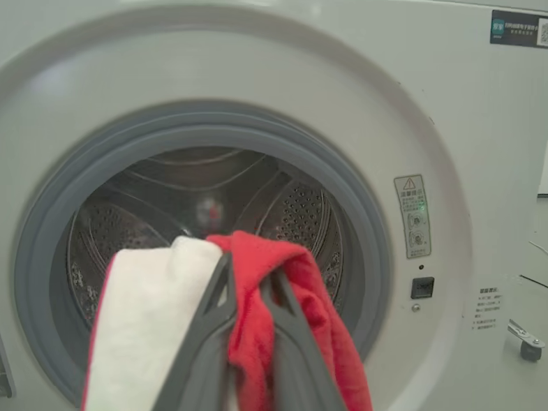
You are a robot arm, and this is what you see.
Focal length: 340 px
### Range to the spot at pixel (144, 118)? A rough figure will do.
approx. 0.24 metres

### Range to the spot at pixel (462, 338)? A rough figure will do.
approx. 0.32 metres

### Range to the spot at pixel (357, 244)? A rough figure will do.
approx. 0.30 metres

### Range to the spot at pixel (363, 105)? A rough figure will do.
approx. 0.26 metres

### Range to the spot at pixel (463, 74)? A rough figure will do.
approx. 0.26 metres

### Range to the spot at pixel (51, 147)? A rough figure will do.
approx. 0.23 metres

